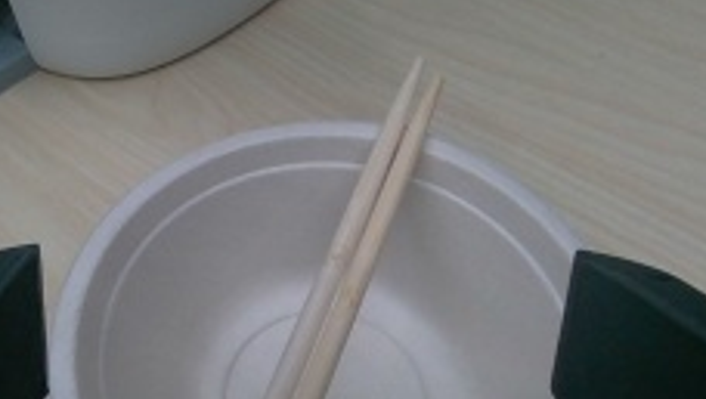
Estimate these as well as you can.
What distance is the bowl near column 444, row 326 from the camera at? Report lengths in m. about 0.200 m
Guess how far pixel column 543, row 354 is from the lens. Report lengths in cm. about 17.6 cm
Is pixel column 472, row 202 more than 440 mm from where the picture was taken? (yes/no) no
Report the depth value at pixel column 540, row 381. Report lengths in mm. about 174 mm
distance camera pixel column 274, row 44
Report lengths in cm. about 28.9 cm
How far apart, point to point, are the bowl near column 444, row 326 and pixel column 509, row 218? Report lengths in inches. about 1.5 in
